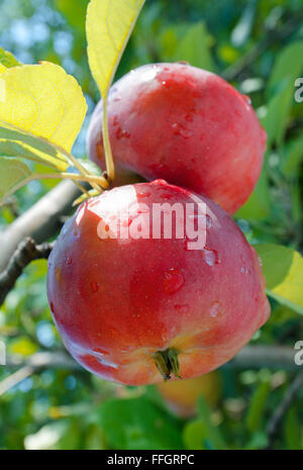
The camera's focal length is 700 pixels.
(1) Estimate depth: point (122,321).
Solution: Approximately 22.1 centimeters.
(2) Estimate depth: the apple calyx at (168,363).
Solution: Approximately 23.2 centimeters.
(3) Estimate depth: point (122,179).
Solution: Approximately 27.3 centimeters.
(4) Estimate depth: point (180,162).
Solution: Approximately 26.1 centimeters.
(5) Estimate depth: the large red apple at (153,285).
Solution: Approximately 22.0 centimeters.
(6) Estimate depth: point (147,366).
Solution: Approximately 24.2 centimeters.
